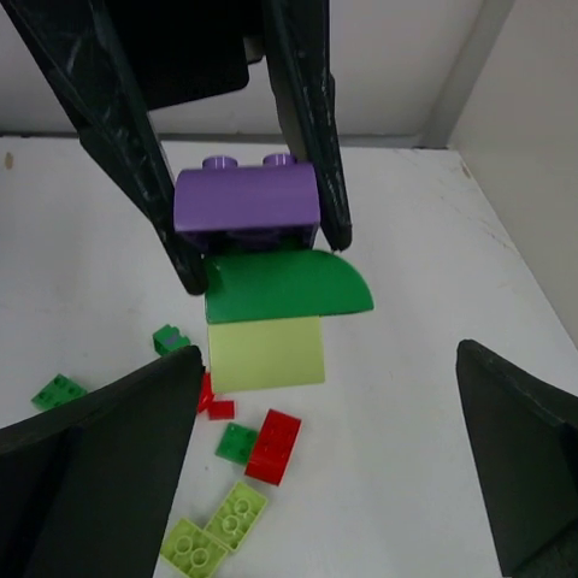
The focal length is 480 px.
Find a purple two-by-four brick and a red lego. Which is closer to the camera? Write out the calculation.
Purple two-by-four brick: pixel (255, 205), depth: about 10.7 cm
Red lego: pixel (269, 458), depth: about 39.9 cm
Depths: 10.7 < 39.9
Closer: purple two-by-four brick
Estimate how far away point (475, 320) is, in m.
0.609
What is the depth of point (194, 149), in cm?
67.0
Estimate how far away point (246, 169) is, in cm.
11.0
